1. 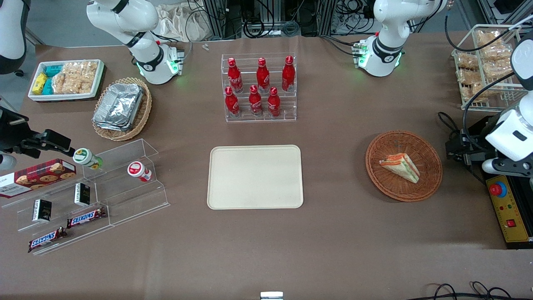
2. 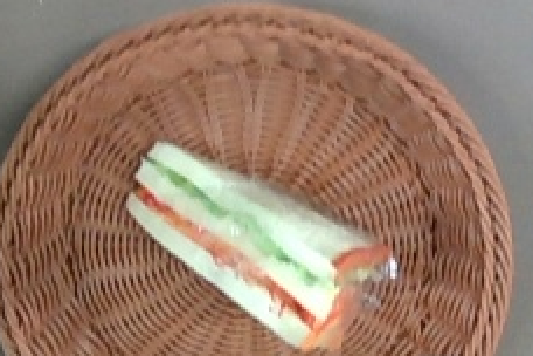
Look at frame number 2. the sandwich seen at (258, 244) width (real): 6 centimeters
